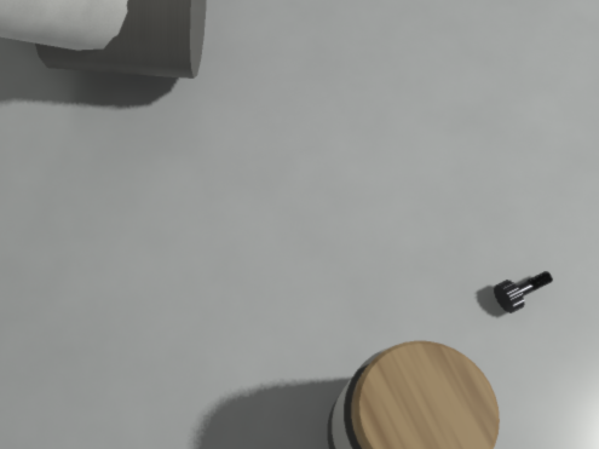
The distance from the camera to the bolt at (517,293) is 46.2 centimeters.
Comparing the point at (189,379) and the point at (352,429), the more distant object is the point at (189,379).
Between the point at (72,38) and the jar at (413,422), the one closer to the camera is the jar at (413,422).
In camera coordinates, the point at (504,378) has a depth of 46.2 centimeters.
The point at (586,176) has a depth from the camera of 51.7 centimeters.
The point at (321,92) sits 52.8 centimeters from the camera.
The actual distance between the bolt at (517,293) and the jar at (413,422) is close to 14.6 centimeters.
The actual distance between the point at (352,429) and the point at (189,379) is close to 12.5 centimeters.
